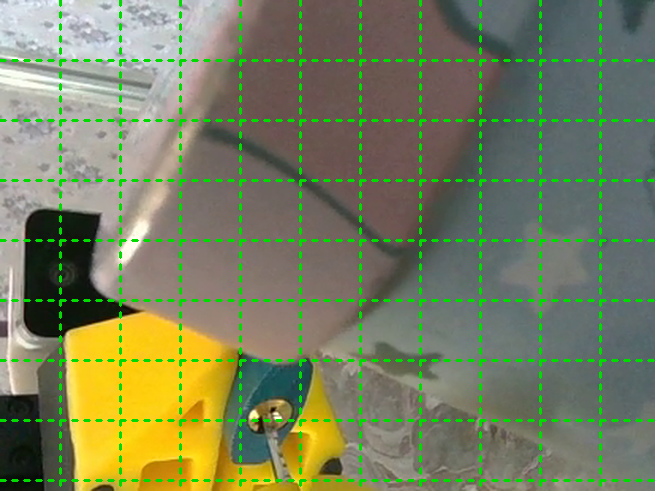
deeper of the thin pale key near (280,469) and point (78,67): point (78,67)
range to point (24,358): 18.3 cm
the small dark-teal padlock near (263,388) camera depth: 10.2 cm
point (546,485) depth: 15.7 cm
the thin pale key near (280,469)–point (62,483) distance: 4.3 cm
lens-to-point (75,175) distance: 78.9 cm
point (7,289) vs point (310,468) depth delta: 59.3 cm
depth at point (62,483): 11.4 cm
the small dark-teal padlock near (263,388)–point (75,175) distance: 76.5 cm
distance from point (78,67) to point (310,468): 79.7 cm
